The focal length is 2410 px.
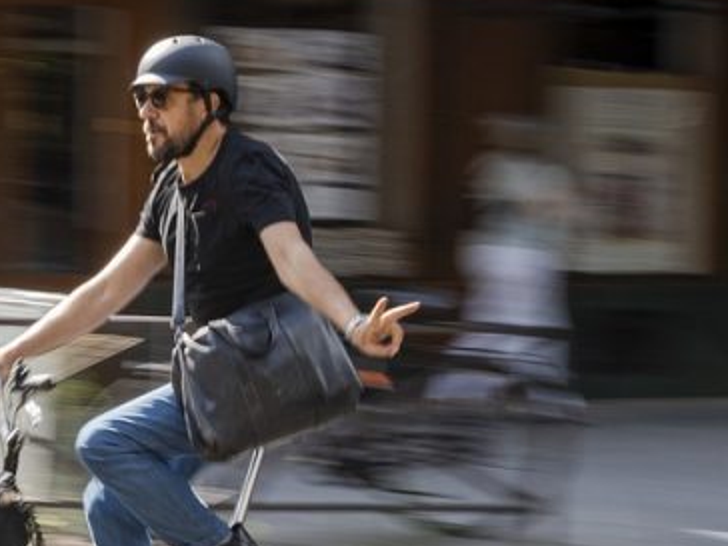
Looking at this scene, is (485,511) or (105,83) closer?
(485,511)

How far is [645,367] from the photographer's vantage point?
48.6 feet

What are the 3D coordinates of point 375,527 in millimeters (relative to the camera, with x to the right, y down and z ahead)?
(45, 1022, 9674)

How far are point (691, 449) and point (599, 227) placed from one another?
238 cm

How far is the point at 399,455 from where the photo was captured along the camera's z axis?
9477 mm

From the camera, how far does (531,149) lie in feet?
47.7

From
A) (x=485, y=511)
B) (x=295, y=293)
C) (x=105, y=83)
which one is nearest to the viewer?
(x=295, y=293)

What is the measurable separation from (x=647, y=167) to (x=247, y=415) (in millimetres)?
9808

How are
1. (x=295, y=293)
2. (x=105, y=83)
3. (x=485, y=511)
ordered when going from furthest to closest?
(x=105, y=83), (x=485, y=511), (x=295, y=293)

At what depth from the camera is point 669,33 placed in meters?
15.2

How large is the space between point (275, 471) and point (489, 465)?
844 millimetres

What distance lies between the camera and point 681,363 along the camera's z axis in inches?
586

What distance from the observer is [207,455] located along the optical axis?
18.4 feet

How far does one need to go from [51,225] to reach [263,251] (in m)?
8.30

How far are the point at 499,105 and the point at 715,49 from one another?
1.56 metres

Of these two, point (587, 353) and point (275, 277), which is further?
point (587, 353)

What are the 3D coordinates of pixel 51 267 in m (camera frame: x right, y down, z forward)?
(-1.79, -0.04, 13.75)

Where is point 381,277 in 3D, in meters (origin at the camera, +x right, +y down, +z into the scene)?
(0.10, 0.02, 14.28)

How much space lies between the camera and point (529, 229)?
487 inches

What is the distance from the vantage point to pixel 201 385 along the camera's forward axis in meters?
5.54

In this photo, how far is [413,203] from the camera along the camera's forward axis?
47.3 feet

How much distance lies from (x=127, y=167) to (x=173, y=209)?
26.7ft
